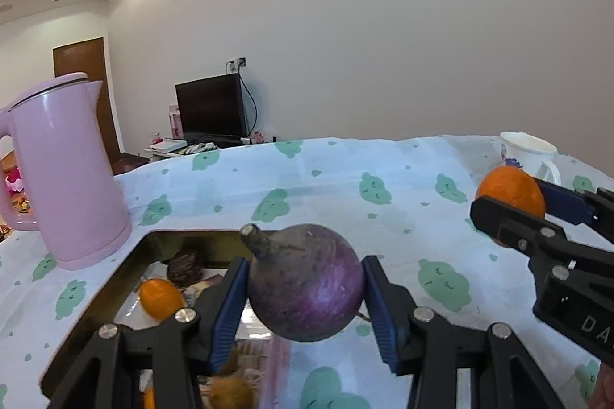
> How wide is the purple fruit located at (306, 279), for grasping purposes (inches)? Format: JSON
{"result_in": 1.8}
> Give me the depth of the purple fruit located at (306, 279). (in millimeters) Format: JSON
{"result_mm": 91}
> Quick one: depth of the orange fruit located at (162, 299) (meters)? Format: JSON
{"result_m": 0.180}
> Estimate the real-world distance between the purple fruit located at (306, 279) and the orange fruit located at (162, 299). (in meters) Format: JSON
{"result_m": 0.153}
